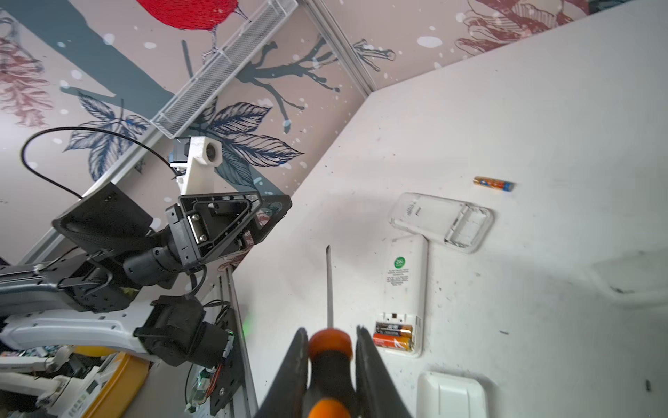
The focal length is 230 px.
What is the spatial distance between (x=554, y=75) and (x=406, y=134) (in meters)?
0.227

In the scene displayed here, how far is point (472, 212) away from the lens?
0.274 meters

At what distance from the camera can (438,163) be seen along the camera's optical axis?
374 mm

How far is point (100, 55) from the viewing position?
21.01 inches

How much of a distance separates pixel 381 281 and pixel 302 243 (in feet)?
0.786

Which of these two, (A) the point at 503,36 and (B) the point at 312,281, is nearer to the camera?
(B) the point at 312,281

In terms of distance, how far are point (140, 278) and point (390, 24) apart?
0.733 metres

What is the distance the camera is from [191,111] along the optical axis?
58.8 centimetres

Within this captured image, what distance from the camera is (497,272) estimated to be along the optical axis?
22.7cm

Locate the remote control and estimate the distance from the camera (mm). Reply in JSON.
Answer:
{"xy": [401, 286], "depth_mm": 269}

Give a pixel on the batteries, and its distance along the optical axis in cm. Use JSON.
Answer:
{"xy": [392, 336], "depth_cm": 24.4}

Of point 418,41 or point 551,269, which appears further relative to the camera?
point 418,41

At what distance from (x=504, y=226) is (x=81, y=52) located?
2.819 ft

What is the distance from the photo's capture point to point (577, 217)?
0.691ft

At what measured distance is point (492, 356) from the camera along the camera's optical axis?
0.637ft

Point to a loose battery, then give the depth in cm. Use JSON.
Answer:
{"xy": [493, 184], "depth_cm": 27.9}

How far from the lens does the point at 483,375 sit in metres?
0.191

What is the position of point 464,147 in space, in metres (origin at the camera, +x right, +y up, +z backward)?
(0.199, 0.081, -0.355)

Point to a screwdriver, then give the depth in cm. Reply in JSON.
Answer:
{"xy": [331, 369], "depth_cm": 7.0}

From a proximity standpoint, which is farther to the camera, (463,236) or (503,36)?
(503,36)

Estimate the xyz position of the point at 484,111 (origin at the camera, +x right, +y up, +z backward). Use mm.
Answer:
(240, 140, -373)
